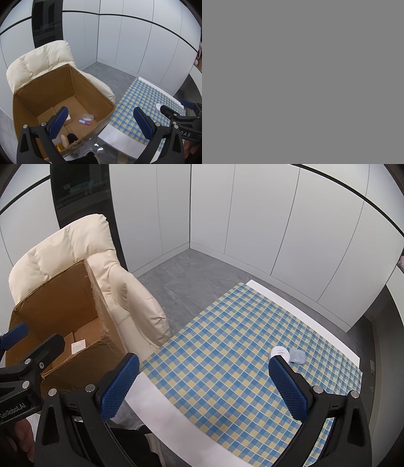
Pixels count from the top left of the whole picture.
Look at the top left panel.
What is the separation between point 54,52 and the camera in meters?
0.414

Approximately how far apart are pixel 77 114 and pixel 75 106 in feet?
0.175

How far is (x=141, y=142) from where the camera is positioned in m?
0.240

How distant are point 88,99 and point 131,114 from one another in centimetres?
22.6

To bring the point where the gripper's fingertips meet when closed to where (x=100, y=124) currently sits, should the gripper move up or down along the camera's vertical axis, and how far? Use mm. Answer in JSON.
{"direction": "down", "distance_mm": 55}

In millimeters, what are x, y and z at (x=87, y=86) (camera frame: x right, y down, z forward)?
(-49, 5, 283)

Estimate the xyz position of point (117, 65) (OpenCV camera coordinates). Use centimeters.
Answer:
(33.4, -37.3, 143.1)

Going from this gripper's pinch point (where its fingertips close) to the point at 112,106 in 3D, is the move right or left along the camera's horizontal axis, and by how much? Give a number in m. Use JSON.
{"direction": "right", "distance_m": 0.033}

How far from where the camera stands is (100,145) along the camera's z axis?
0.563 meters

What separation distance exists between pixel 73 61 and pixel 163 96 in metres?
0.700

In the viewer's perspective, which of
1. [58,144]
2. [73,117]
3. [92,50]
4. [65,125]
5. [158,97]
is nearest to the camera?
[58,144]

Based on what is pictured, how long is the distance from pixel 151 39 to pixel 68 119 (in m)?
1.305

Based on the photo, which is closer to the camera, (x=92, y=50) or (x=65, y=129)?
(x=65, y=129)

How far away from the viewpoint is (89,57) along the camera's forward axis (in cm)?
139.6

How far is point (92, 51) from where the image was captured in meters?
1.370

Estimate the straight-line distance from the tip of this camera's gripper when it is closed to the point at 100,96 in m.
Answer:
0.108

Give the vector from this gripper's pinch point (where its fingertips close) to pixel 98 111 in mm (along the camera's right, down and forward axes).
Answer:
(-9, 75, 176)

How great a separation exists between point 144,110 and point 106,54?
129.5 cm

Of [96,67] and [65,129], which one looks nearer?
[65,129]

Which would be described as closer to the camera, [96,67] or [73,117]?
[73,117]

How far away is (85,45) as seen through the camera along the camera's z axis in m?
1.126

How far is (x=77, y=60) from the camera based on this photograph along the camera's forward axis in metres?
1.172

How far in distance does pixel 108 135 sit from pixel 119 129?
5.5 centimetres

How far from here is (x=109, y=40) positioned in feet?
3.955

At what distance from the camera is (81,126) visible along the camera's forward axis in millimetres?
325

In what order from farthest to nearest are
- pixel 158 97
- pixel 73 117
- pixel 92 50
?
1. pixel 92 50
2. pixel 158 97
3. pixel 73 117

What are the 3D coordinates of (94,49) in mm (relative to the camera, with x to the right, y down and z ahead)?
(-112, -698, 1406)
